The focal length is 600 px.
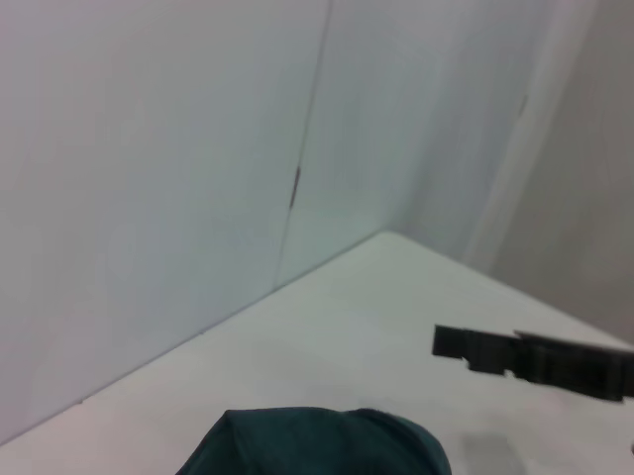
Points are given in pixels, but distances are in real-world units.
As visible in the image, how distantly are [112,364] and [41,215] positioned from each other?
0.163 metres

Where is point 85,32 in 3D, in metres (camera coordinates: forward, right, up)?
(0.317, -0.117, 0.109)

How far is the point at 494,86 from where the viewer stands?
87.9cm

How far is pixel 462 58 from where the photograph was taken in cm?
73.9

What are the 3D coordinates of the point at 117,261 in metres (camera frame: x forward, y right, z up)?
(0.420, -0.134, -0.015)

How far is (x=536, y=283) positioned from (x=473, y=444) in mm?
968

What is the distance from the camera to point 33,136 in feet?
1.055

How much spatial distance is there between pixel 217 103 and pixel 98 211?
11.2cm

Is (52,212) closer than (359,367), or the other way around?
(52,212)

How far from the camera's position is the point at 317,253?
2.209 feet

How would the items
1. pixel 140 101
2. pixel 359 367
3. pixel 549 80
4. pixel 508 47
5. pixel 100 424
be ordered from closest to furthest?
pixel 140 101
pixel 100 424
pixel 359 367
pixel 508 47
pixel 549 80

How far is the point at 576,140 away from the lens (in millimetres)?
1272

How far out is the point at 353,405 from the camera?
525 millimetres

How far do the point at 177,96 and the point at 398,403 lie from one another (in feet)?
1.071

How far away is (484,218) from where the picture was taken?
1.184 m

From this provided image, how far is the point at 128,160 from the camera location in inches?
15.09

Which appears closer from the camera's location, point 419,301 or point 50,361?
point 50,361

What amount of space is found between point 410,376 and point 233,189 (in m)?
0.251

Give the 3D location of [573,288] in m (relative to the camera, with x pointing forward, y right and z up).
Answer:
(1.364, 0.586, -0.107)

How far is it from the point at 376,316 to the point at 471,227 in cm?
54.3

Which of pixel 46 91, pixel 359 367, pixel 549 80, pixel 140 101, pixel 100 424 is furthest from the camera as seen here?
pixel 549 80

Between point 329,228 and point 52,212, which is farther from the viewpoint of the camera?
point 329,228

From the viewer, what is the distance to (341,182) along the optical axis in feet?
2.089
